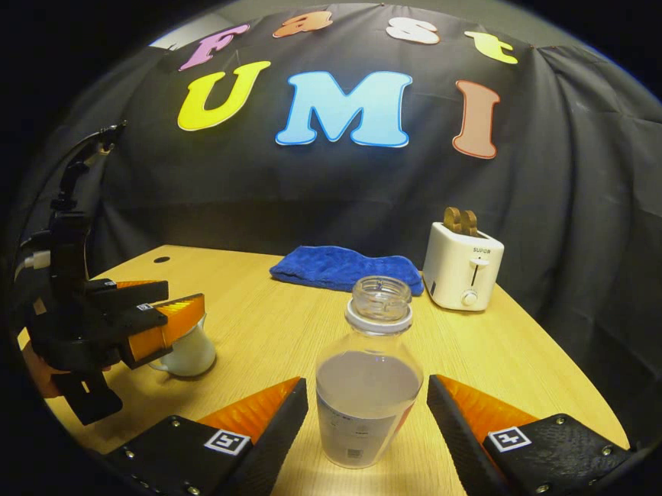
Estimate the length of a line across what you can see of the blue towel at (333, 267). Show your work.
Actual span ~ 31.1 cm
Edge pixels: (282, 260), (421, 281)
Span in pixels = sqrt((421 - 282)**2 + (281 - 260)**2) = 141 px
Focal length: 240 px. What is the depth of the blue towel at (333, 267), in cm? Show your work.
Depth = focal length * actual span / span in pixels = 240 * 31.1 / 141 = 52.9 cm
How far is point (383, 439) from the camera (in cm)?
12.5
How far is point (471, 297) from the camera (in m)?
0.415
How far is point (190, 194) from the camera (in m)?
0.542
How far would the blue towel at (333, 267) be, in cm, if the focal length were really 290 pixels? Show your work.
Depth = focal length * actual span / span in pixels = 290 * 31.1 / 141 = 64.0 cm
